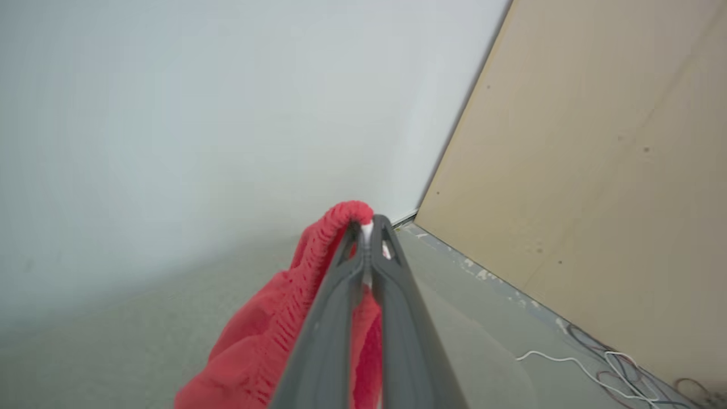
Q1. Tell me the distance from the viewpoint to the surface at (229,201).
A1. 55.9 cm

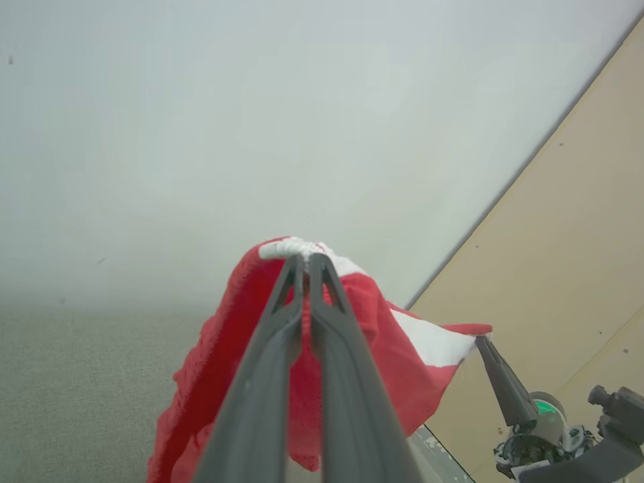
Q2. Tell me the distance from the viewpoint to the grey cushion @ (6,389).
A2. 29.1 cm

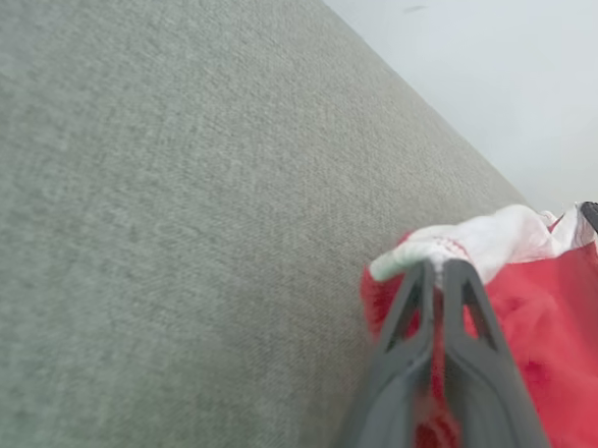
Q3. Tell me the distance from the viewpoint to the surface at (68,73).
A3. 13.9 cm

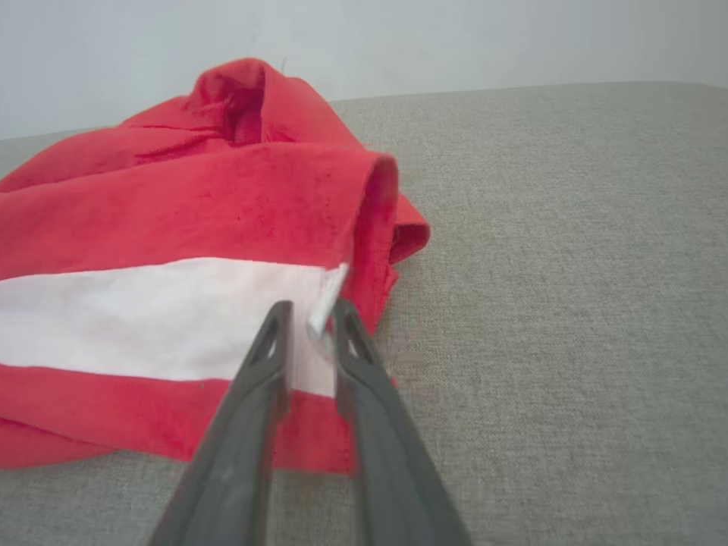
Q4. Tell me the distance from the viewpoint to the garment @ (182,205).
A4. 13.2 cm

